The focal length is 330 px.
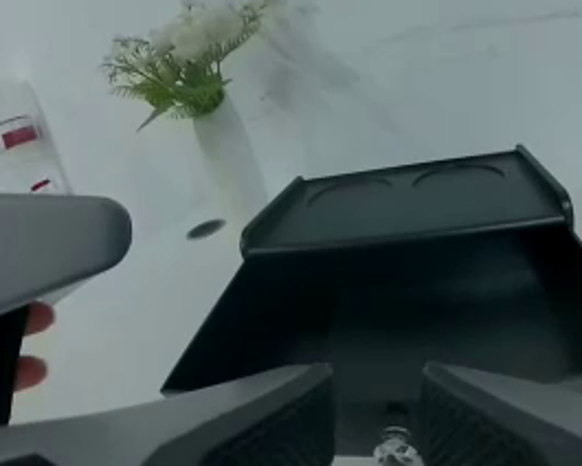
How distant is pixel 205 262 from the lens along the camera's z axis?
1.425ft

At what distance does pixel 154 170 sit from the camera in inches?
28.83

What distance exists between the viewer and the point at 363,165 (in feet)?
1.37

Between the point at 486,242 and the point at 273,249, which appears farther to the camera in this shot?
the point at 273,249

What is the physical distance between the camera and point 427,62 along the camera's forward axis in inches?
12.10

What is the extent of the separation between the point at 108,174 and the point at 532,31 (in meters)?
0.99

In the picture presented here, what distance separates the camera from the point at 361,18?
1.067ft

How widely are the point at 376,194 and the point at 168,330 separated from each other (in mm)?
251

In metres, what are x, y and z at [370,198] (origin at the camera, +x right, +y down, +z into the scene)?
(0.064, -0.028, 0.264)

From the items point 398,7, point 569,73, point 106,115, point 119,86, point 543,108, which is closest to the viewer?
point 569,73

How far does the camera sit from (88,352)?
36.2 cm

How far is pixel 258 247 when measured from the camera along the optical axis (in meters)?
0.24

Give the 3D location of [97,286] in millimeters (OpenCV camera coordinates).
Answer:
(-291, 82, 489)

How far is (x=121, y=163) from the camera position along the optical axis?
819 millimetres

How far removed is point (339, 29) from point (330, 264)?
285mm

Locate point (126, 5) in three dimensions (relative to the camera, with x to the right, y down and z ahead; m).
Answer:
(-0.334, -0.417, 0.547)

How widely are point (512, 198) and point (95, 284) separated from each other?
21.79 inches

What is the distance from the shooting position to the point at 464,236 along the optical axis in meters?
0.18

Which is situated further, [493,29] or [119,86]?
[119,86]

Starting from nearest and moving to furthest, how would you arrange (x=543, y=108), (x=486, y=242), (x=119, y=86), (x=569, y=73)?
(x=486, y=242), (x=569, y=73), (x=543, y=108), (x=119, y=86)

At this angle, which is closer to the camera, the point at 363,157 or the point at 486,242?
the point at 486,242

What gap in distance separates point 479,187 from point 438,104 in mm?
151

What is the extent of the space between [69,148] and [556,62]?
124.9cm
